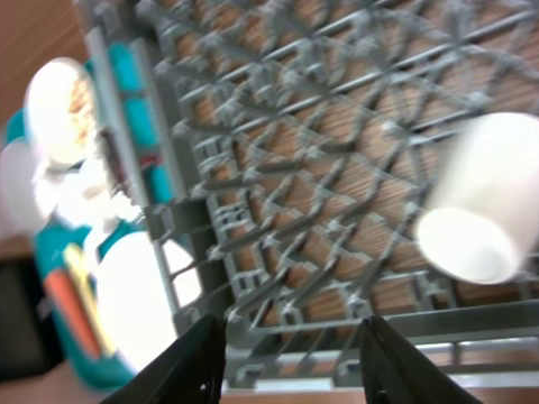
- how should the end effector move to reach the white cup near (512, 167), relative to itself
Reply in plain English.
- That's 0.118 m right, 0.006 m up and 0.112 m forward.
